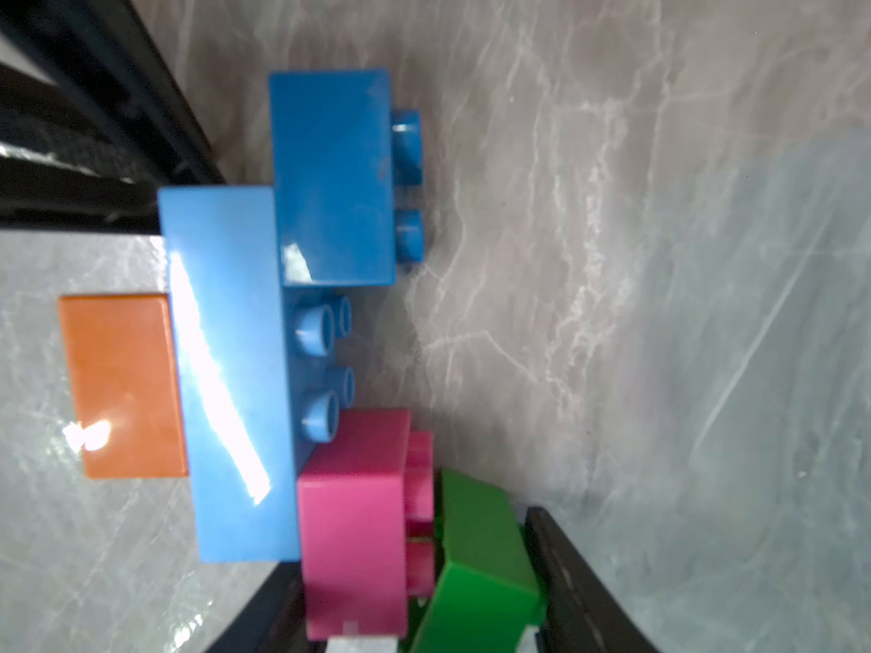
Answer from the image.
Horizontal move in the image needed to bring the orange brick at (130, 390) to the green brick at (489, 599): right.
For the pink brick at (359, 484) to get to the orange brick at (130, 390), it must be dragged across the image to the left.
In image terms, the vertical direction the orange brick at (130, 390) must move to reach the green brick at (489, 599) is down.
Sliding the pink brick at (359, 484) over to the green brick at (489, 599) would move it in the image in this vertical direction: down.
